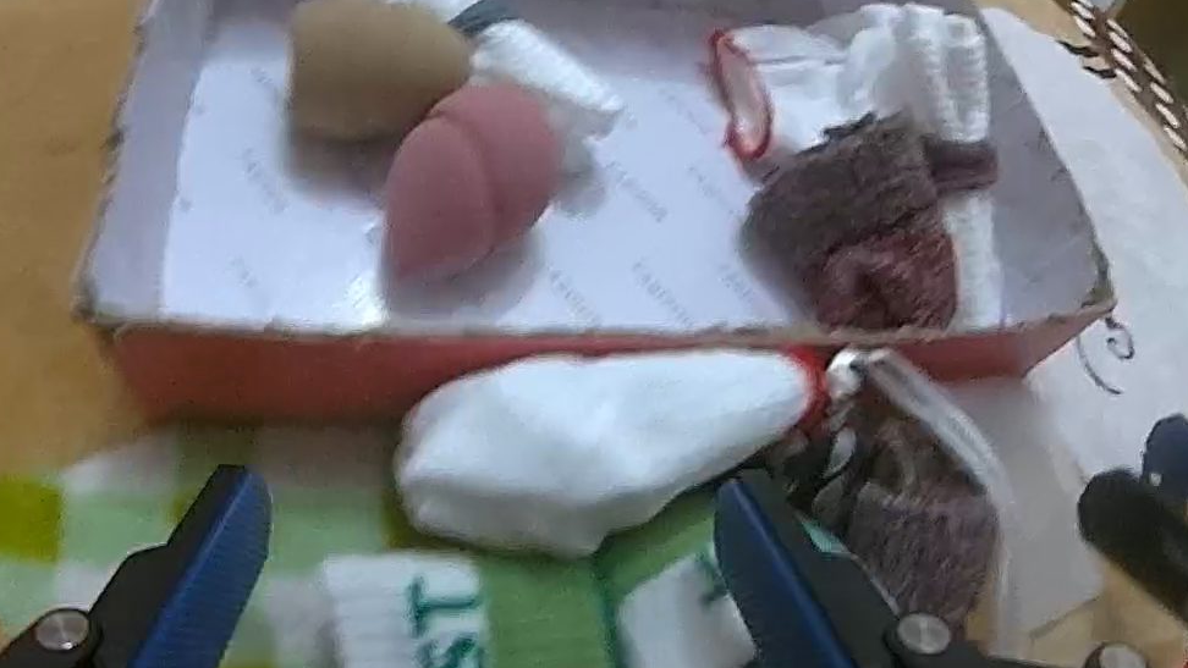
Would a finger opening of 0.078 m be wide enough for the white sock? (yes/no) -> yes
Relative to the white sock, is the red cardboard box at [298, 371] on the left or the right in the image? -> left
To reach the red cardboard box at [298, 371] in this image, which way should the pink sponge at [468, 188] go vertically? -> down
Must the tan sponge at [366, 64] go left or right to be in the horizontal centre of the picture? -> right
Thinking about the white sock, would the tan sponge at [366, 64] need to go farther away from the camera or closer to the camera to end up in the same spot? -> closer
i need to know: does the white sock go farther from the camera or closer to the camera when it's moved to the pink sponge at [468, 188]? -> farther
